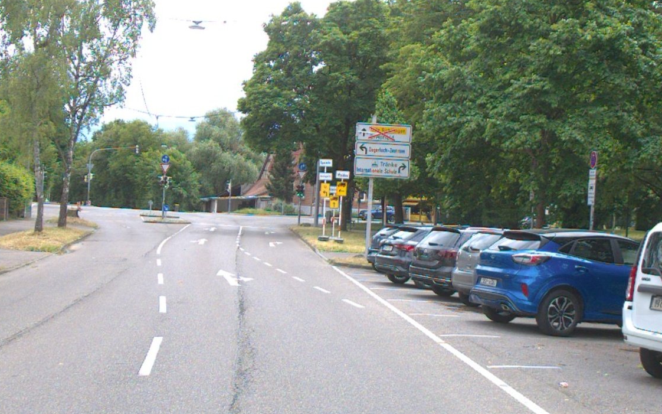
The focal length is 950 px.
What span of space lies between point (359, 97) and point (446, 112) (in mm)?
28186

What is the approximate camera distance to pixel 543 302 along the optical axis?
13.9 m

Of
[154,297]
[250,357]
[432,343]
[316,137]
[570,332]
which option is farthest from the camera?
[316,137]

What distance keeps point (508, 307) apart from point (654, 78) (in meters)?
17.2

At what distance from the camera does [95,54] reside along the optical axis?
43.1 m

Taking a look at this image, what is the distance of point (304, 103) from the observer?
2151 inches

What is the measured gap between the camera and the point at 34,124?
120ft

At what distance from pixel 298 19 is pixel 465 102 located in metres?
30.1

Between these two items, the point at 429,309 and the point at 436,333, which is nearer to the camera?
the point at 436,333

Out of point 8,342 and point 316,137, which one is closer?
point 8,342

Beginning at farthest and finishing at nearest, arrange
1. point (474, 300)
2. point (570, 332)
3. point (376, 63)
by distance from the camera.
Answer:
1. point (376, 63)
2. point (474, 300)
3. point (570, 332)

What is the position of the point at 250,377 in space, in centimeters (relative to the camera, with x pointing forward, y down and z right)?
(938, 160, -80)

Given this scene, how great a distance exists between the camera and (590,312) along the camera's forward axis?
14.1 metres

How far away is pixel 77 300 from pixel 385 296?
228 inches

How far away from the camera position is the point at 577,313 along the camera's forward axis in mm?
14053

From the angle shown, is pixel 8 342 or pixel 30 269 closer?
pixel 8 342

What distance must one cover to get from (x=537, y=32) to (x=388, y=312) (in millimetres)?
14622

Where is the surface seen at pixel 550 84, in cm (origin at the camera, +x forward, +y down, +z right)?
(2622, -318, 597)

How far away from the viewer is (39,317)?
14.7 m

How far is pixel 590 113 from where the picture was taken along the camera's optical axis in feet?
87.4

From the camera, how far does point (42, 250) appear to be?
106 feet

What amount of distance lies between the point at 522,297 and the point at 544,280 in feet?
1.29

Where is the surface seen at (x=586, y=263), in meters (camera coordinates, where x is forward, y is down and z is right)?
(14.10, 0.80, 3.73)
